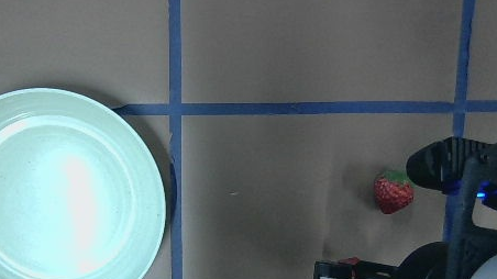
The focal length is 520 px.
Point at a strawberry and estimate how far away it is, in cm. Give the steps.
Position in the image: (394, 194)
Opposite edges: (382, 173), (402, 207)
Size in the image = sqrt((402 - 382)^2 + (207 - 173)^2) = 39 px
Real size: about 3.2 cm
Distance = focal length * real size / size in the image = 520 * 3.2 / 39 = 42.7 cm
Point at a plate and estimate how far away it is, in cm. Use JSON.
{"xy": [47, 200], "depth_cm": 44.2}
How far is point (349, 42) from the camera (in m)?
0.42
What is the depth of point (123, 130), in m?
0.42
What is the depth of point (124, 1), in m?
0.42
